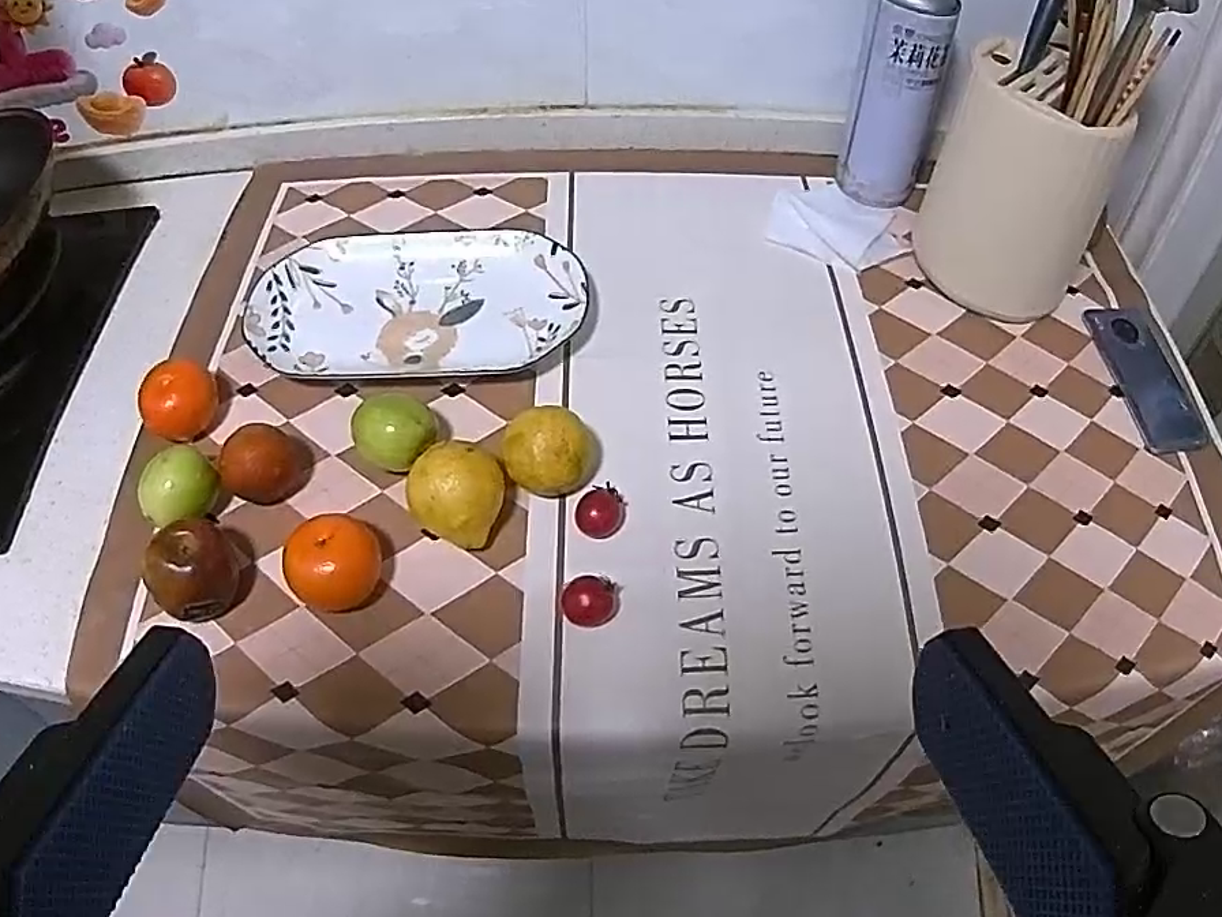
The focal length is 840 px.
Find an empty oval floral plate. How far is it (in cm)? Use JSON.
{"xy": [420, 302], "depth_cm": 67.4}
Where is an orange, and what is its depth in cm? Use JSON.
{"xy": [332, 561], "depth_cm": 48.8}
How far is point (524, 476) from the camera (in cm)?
53.9
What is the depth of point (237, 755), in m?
0.500
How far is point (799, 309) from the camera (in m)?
0.667
